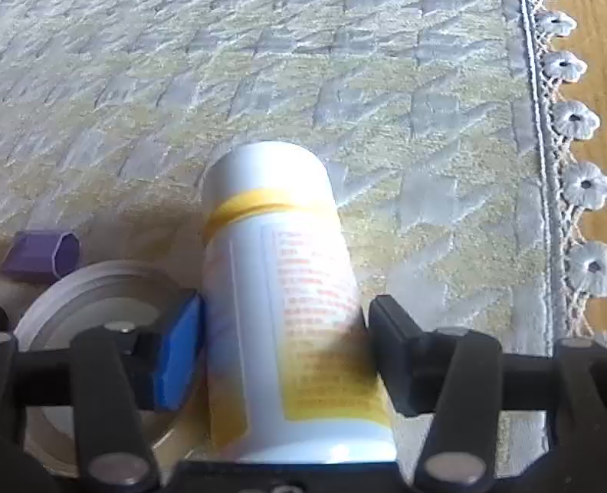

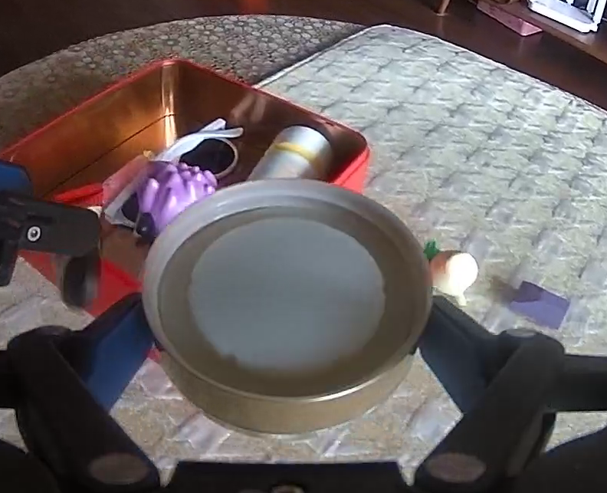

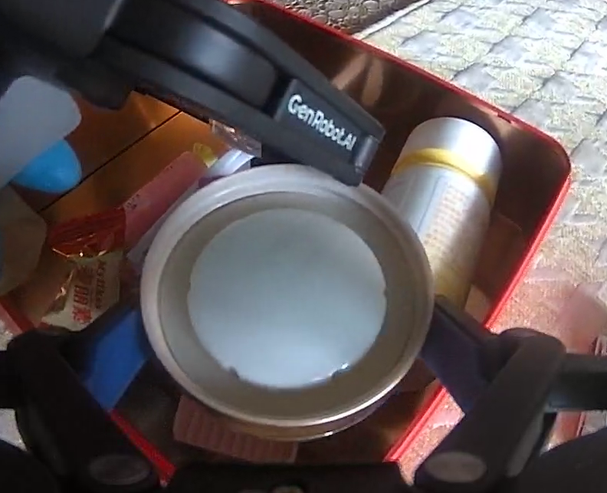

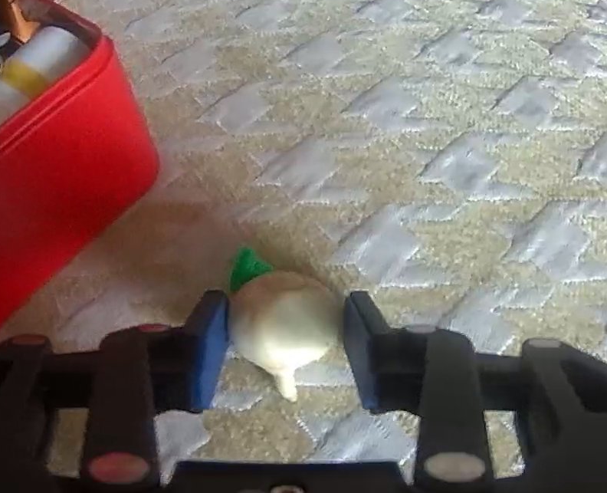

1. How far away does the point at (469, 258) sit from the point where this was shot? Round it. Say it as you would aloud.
eighteen centimetres
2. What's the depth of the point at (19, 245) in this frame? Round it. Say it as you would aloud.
seventeen centimetres
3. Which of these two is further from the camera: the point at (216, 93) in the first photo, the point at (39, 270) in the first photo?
the point at (216, 93) in the first photo
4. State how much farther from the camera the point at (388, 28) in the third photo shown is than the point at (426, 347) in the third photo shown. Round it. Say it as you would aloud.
twenty-four centimetres
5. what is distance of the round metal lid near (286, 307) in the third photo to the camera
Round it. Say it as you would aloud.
thirteen centimetres
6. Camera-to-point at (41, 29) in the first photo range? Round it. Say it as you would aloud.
thirty-seven centimetres
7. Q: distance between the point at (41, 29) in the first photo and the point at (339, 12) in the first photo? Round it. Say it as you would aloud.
twenty-three centimetres
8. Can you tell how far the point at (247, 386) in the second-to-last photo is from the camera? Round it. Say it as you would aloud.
twelve centimetres
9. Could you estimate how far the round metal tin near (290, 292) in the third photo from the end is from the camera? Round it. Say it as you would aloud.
fourteen centimetres
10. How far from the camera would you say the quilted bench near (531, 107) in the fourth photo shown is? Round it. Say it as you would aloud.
twenty-one centimetres
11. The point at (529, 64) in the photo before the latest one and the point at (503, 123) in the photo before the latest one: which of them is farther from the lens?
the point at (529, 64) in the photo before the latest one
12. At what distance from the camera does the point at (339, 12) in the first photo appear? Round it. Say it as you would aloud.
twenty-nine centimetres
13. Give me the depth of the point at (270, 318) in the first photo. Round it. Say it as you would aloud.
thirteen centimetres
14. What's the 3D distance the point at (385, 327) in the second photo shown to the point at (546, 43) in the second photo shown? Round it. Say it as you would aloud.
one hundred ninety-seven centimetres
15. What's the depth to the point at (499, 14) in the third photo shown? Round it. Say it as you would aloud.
thirty-seven centimetres
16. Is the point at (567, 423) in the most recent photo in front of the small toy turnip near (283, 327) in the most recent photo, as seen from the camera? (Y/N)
Y
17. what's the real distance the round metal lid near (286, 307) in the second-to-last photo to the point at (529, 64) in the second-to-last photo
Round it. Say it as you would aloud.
thirty centimetres
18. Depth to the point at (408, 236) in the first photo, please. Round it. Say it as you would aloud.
twenty centimetres
